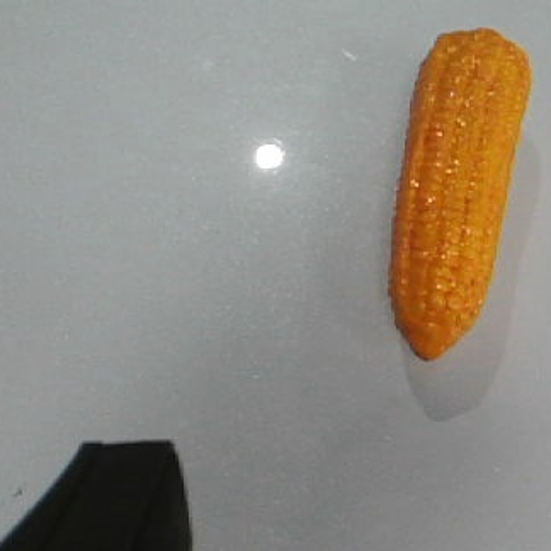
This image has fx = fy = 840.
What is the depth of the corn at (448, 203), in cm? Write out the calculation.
Physical size ≈ 13.4 cm
Opposite edges: (418, 354), (484, 29)
Apparent size = √((484 - 418)² + (354 - 29)²) = 332 px
Distance from the camera = focal length · physical size / apparent size = 840 · 13.4 / 332 = 33.9 cm
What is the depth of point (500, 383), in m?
0.32
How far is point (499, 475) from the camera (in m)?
0.31
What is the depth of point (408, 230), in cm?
31.0
